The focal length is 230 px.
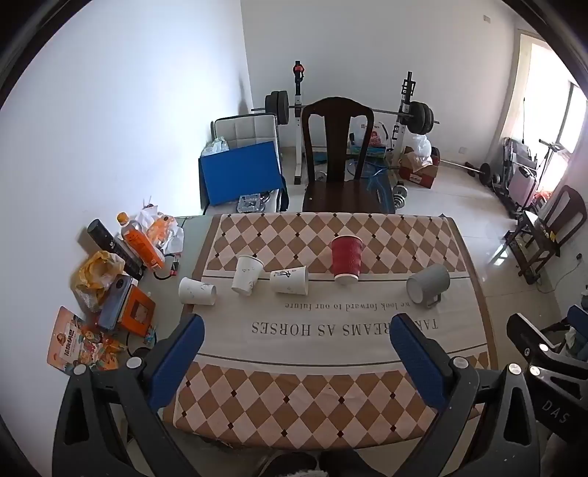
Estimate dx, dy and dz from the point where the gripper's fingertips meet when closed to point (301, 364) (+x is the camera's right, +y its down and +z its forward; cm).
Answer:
(1.5, 22.9, 33.9)

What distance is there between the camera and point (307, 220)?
73.8 centimetres

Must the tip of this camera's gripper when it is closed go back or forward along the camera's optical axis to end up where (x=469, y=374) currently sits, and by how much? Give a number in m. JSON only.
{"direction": "back", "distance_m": 0.077}

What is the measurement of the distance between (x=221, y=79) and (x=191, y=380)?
1686mm

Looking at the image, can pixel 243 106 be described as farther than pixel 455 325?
Yes

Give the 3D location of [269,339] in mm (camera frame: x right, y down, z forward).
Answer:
(-61, 217, 510)

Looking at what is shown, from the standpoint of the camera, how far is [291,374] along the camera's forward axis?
1.497 feet

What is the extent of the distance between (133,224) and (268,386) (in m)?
0.548

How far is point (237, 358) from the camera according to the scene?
1.577 ft

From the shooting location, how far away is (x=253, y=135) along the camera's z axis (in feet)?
4.113

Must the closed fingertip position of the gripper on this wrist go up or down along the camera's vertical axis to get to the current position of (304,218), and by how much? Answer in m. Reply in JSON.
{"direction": "up", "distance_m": 0.136}

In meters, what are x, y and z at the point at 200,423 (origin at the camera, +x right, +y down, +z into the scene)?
(-0.220, 0.407, 0.373)

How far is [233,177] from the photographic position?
47.23 inches

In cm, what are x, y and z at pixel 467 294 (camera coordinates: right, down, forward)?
(52.7, 13.8, 53.4)

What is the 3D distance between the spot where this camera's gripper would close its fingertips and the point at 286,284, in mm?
415

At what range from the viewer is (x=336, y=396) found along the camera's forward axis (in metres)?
0.416

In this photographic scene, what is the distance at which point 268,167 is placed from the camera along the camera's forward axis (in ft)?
4.074

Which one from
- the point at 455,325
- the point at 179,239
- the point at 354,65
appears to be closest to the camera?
the point at 455,325

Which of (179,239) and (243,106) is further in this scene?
(243,106)

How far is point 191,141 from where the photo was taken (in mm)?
991

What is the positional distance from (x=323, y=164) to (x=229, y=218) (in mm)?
1751

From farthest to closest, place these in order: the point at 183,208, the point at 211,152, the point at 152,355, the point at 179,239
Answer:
1. the point at 211,152
2. the point at 183,208
3. the point at 179,239
4. the point at 152,355

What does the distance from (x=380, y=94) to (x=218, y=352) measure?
8.071ft

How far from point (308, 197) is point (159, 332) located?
41.63 inches

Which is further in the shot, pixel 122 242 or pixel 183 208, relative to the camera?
pixel 183 208

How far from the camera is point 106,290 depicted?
17.58 inches

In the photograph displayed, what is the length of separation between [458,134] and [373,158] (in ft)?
4.362
